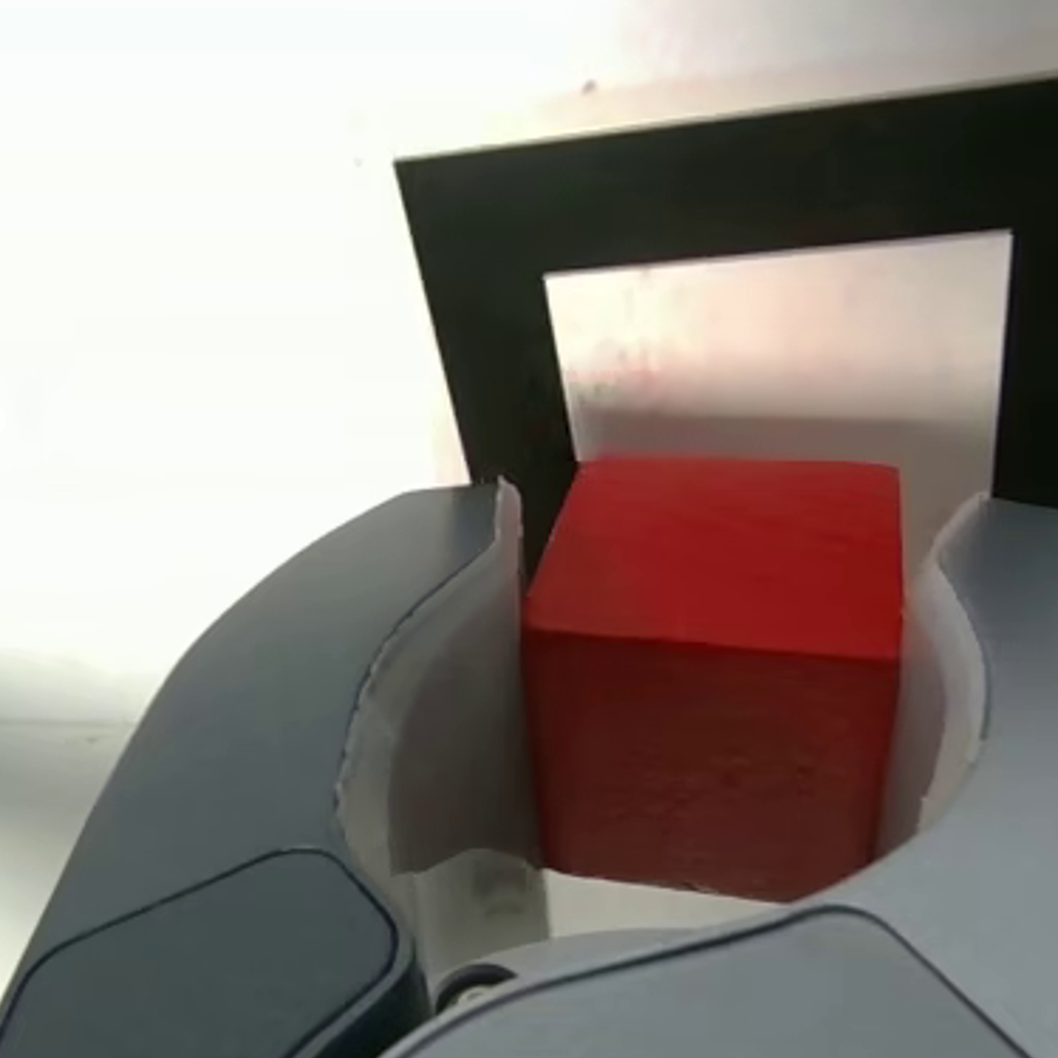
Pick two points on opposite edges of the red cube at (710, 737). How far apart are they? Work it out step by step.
Actual size ≈ 5.3 cm
Edges: (707, 893), (718, 460)
Apparent size = √((718 - 707)² + (893 - 460)²) = 433 px
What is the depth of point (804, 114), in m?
0.14
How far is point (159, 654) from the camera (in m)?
0.23
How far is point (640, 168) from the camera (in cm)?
14.4
